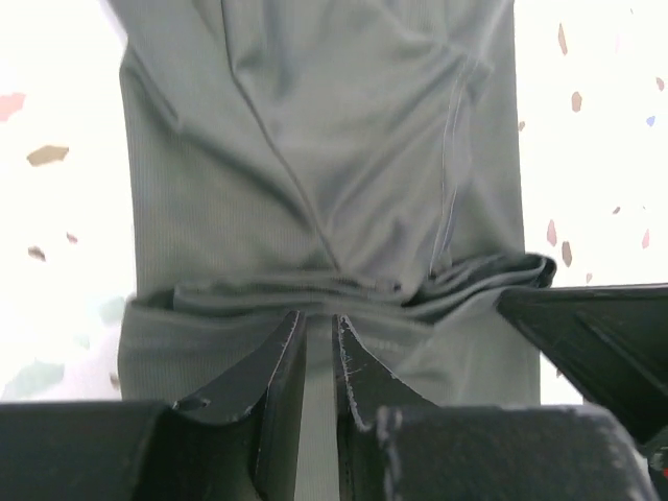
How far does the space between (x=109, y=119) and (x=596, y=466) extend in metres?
0.176

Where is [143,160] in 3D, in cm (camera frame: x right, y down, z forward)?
(-7.5, -3.5, 15.3)

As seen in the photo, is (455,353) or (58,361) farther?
(455,353)

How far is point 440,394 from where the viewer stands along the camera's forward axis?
0.720 ft

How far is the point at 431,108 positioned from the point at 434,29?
45mm

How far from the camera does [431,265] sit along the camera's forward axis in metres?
0.203

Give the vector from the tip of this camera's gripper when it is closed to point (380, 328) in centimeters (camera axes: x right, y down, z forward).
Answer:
(2.7, 1.1, 4.6)

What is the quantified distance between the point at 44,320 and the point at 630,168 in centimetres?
40.9

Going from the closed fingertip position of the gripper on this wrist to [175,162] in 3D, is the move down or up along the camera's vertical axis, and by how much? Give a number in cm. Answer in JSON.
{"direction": "up", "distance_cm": 6.0}

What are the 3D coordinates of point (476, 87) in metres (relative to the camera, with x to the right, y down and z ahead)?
(0.078, -0.096, 0.232)

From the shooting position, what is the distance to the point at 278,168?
0.168 metres

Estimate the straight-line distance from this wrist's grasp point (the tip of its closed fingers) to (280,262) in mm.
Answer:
38

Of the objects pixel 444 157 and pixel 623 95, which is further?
pixel 623 95

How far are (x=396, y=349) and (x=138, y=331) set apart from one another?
0.116 meters

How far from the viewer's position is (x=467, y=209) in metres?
0.230

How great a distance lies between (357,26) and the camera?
19.5 cm

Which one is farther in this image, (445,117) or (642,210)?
(642,210)

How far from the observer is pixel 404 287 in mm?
195

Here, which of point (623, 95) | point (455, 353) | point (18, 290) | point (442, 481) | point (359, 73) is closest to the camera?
point (442, 481)

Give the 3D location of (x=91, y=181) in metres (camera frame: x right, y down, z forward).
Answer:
(-0.093, -0.027, 0.150)

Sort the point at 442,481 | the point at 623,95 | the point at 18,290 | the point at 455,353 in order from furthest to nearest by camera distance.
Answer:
1. the point at 623,95
2. the point at 455,353
3. the point at 18,290
4. the point at 442,481

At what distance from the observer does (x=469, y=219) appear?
231 millimetres

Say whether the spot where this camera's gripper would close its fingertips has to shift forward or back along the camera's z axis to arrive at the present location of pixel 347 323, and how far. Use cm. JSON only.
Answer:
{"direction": "back", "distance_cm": 1.9}

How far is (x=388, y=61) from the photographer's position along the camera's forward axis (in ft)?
0.670

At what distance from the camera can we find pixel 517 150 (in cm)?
25.8

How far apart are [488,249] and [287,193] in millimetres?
129

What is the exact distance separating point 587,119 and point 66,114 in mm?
331
